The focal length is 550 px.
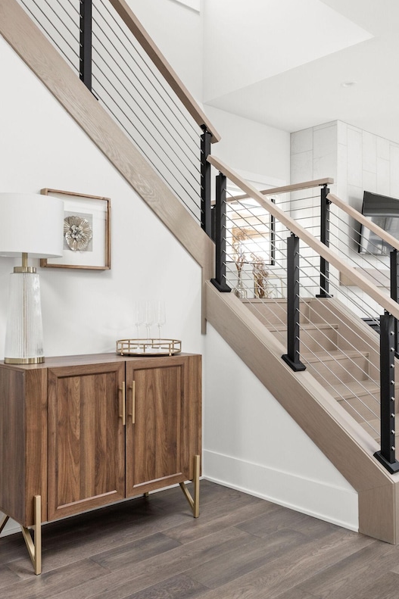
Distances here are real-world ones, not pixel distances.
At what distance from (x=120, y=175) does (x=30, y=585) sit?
6.75ft

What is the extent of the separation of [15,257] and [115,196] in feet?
2.32

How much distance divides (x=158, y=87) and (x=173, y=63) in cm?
40

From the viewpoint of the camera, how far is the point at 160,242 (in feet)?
10.7

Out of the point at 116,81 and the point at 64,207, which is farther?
the point at 116,81

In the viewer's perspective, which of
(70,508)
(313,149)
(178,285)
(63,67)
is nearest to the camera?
(70,508)

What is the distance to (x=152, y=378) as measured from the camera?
270cm

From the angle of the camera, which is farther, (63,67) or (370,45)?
(370,45)

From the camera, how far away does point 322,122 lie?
20.4 feet

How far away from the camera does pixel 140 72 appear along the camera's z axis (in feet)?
15.5

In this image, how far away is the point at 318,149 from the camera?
631 centimetres

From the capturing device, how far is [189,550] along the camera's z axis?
96.3 inches

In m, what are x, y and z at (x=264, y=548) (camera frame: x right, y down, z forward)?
(0.29, 1.12, 2.46)

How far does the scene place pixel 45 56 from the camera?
275 cm

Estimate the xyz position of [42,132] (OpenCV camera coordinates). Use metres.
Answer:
(-0.80, -0.85, 2.76)

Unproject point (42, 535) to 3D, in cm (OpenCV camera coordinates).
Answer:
(-76, 114, 263)

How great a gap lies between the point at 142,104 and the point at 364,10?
193 centimetres

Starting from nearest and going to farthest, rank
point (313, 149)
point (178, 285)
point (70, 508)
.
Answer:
point (70, 508)
point (178, 285)
point (313, 149)

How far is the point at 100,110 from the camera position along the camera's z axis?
9.74ft

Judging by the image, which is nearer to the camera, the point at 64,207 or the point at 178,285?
the point at 64,207

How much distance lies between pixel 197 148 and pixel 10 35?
282cm

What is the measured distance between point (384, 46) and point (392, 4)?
604mm

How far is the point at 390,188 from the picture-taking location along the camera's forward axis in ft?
22.5
